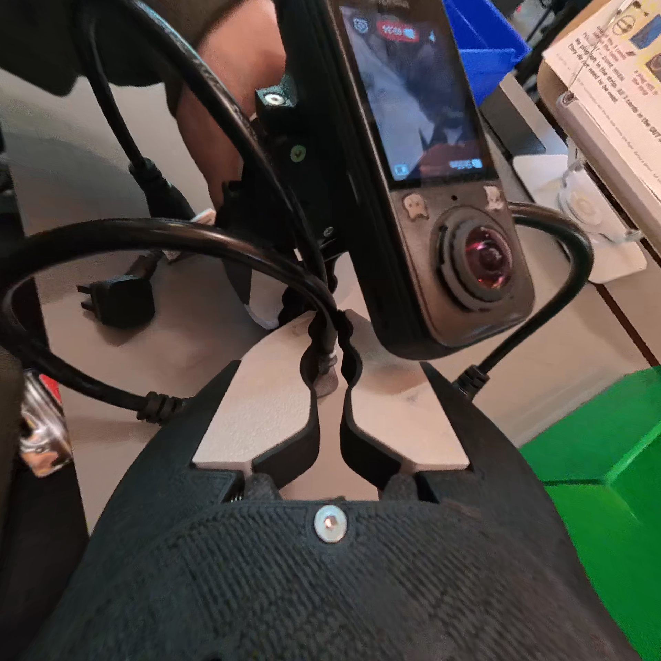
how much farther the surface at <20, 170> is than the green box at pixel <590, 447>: 1.2 in
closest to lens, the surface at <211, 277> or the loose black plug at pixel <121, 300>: the loose black plug at pixel <121, 300>
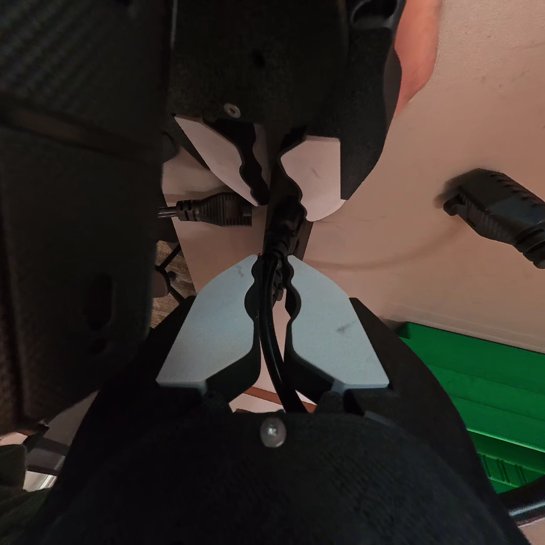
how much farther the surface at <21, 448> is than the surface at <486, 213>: 2.6 in
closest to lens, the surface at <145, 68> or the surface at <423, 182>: the surface at <145, 68>
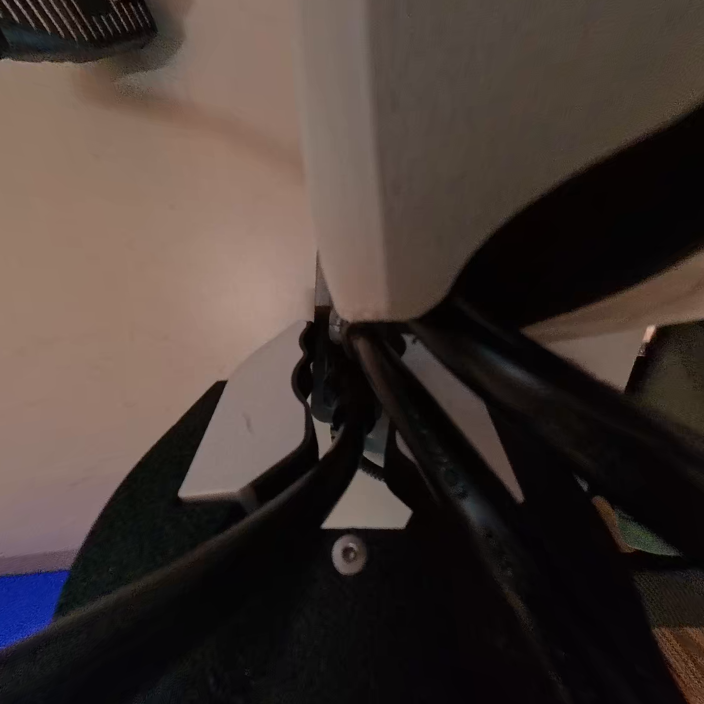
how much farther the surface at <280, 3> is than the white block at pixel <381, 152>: 3.6 in
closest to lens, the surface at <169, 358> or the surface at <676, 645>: the surface at <169, 358>
